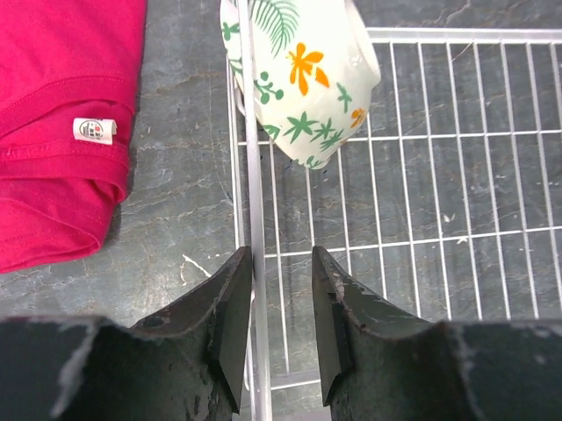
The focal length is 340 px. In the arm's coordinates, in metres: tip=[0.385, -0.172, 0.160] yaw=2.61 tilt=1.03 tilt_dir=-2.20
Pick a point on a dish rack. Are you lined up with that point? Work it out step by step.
Dish rack: pixel (435, 206)
Where the gripper would land if lowered straight down: (255, 256)
Offset right in the image ~ 0.168 m
Offset up in the image ~ 0.046 m
Image right, in the arm's axes = (cos(yaw), sin(yaw)) = (cos(2.61), sin(2.61)) = (-0.862, 0.507)
Image up, in the arm's axes = (-sin(yaw), cos(yaw)) = (-0.507, -0.862)
Move = offset right * image right + offset up * image up = 0.168 * (-0.862, 0.507) + 0.046 * (-0.507, -0.862) = (-0.168, 0.046) m
Target = tip + move = (0.385, -0.172) + (-0.168, 0.046) = (0.217, -0.126) m
Distance to move = sqrt((-0.168)**2 + 0.046**2) = 0.174 m
Lined up (within 0.02 m)? 0.174 >= 0.02, so no
